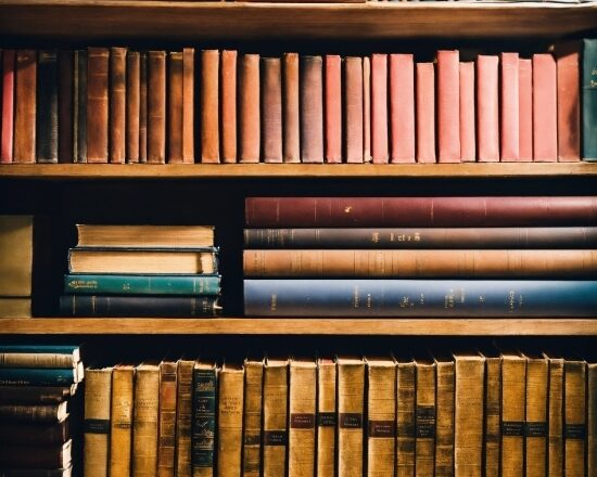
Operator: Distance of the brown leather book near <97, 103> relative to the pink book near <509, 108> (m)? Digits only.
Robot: 0.67
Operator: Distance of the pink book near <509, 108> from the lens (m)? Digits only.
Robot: 1.23
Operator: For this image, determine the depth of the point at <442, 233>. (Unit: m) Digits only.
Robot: 1.25
